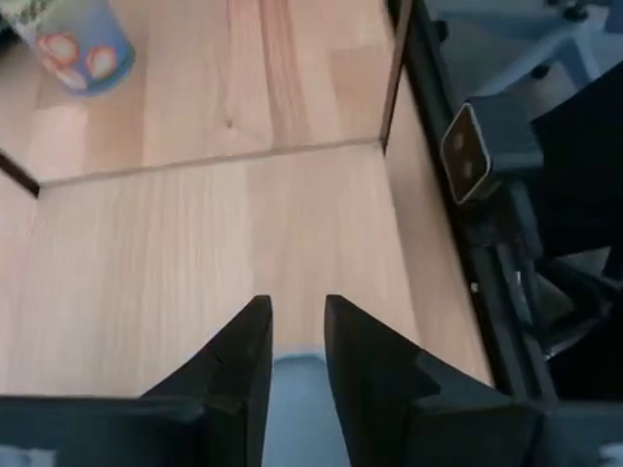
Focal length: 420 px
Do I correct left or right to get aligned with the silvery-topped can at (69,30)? left
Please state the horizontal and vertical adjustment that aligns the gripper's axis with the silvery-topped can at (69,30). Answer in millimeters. left by 136 mm and up by 91 mm
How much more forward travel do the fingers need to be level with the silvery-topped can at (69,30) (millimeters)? 211 mm
